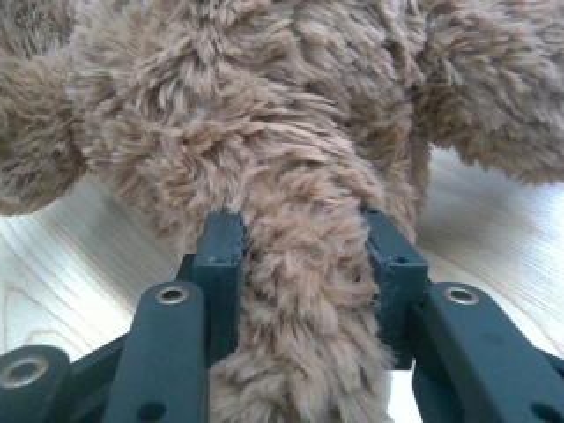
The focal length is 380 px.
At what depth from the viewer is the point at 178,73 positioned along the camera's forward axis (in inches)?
3.59

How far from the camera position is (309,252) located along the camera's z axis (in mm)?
80

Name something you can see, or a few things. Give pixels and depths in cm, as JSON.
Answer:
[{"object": "furry brown limb", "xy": [302, 265], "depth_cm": 7.9}]

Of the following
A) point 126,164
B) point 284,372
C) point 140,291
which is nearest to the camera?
point 284,372

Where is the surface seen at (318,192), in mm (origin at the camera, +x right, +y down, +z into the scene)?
(8, -4, 86)

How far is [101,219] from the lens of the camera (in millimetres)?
182

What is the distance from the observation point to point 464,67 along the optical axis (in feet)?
0.374

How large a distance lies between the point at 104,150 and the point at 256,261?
6.2 cm

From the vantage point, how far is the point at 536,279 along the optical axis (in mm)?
153

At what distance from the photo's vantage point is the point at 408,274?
7.5cm

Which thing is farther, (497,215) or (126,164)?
(497,215)

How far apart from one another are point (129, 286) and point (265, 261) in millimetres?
98

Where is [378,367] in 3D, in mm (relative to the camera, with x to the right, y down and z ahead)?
(19, 31, 76)

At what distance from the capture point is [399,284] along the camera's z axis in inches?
2.96

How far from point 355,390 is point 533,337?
9.7 cm

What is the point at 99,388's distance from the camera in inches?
2.40

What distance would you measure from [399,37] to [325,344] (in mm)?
78

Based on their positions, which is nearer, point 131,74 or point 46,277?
point 131,74
